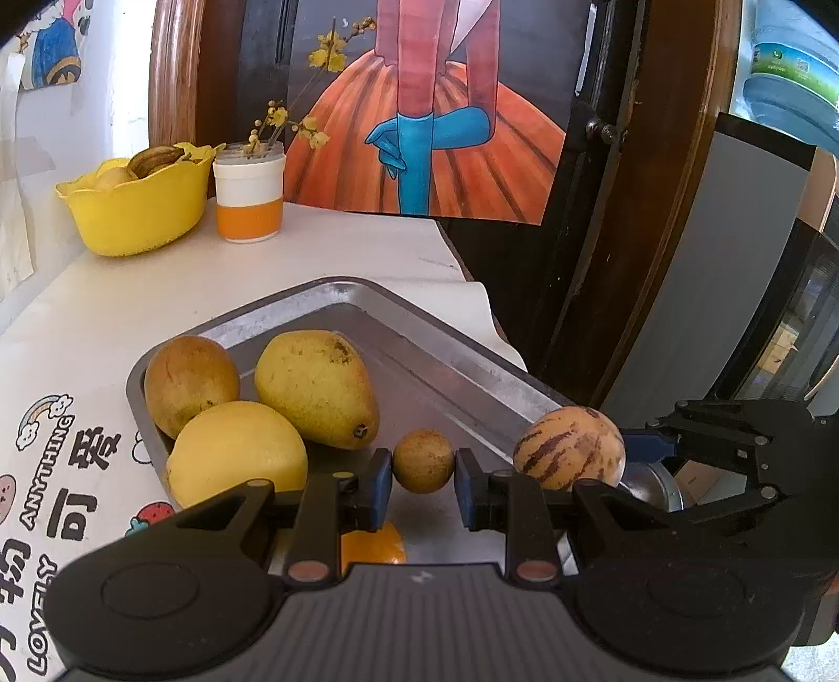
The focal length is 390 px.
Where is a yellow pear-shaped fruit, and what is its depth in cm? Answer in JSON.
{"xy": [314, 388], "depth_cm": 16.6}
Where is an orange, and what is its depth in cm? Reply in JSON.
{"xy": [374, 546], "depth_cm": 12.9}
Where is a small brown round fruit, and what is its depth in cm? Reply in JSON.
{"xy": [423, 460], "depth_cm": 13.7}
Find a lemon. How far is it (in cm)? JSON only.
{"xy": [236, 454], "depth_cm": 13.0}
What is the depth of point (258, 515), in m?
0.078
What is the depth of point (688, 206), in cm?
54.5
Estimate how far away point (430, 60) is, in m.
0.564
